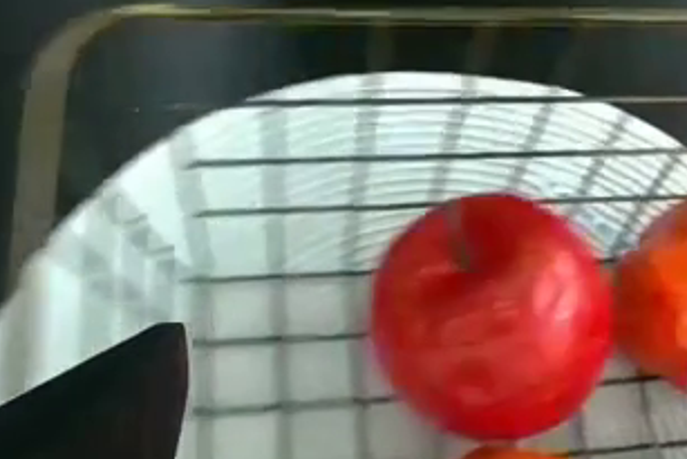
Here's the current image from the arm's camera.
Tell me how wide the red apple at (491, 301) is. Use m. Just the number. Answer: 0.072
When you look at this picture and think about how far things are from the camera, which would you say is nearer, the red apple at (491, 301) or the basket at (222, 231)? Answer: red apple
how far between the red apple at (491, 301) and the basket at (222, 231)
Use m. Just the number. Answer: 0.127
